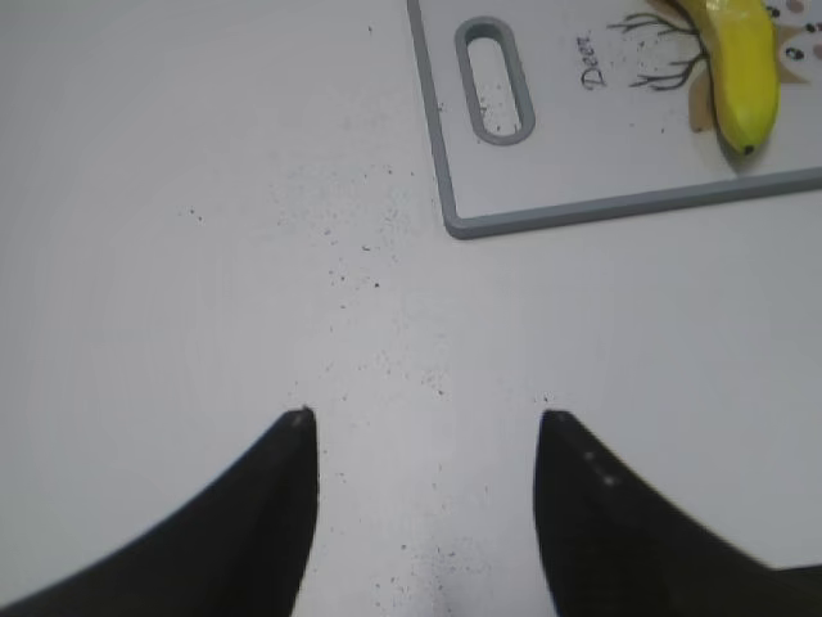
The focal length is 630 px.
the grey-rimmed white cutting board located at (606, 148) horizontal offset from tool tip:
114 mm to the right
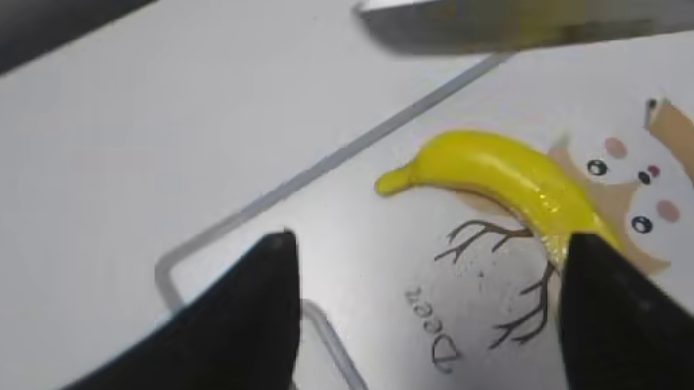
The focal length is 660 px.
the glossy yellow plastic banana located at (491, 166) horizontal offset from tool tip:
36 mm to the right
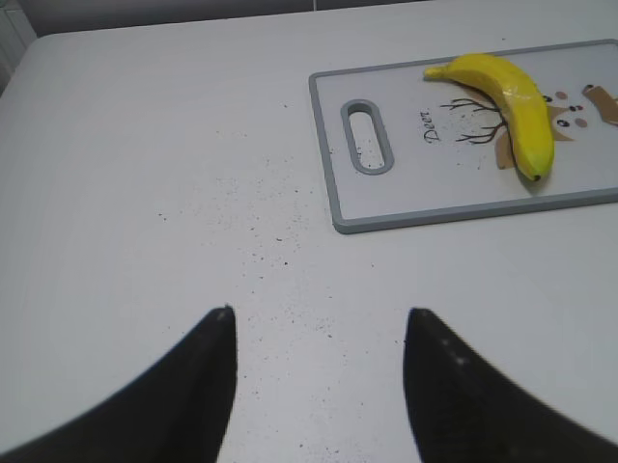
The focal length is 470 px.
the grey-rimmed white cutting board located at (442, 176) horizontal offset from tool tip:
116 mm to the right
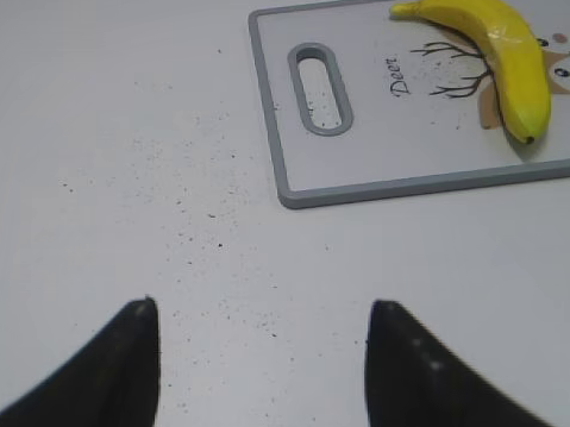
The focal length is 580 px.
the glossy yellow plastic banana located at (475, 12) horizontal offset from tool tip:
177 mm to the right
